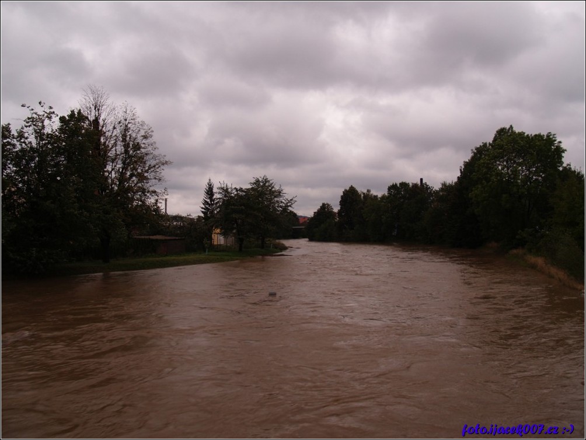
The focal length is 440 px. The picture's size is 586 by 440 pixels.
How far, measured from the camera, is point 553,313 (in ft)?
43.7

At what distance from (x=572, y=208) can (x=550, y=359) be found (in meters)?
21.2

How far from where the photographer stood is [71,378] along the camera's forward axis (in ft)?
26.0

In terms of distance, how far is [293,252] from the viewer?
53406 mm

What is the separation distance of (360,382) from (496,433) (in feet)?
7.81

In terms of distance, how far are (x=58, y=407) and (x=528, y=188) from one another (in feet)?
130

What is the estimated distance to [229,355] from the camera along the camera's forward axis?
9.21 metres

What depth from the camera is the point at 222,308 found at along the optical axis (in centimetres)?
1482

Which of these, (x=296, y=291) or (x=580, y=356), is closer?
(x=580, y=356)

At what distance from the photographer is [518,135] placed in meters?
39.8

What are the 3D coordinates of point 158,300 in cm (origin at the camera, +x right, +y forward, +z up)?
(-497, 1642, -299)

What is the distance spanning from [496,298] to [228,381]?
12.0m

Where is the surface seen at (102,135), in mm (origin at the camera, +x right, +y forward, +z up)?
(-12368, 28844, 5512)

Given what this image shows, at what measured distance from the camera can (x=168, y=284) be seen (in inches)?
838

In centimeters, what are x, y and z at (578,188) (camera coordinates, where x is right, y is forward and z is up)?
(1672, 2606, 183)

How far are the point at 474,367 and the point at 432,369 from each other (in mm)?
829

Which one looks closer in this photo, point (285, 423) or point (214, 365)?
point (285, 423)

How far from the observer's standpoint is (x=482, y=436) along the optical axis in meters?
5.54

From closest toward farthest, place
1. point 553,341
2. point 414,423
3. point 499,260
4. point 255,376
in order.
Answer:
point 414,423, point 255,376, point 553,341, point 499,260

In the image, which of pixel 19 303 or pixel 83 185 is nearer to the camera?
pixel 19 303

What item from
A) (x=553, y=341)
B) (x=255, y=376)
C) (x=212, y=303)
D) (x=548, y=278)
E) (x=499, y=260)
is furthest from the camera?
(x=499, y=260)

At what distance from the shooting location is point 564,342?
1010 cm

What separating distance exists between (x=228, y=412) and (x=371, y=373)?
286cm
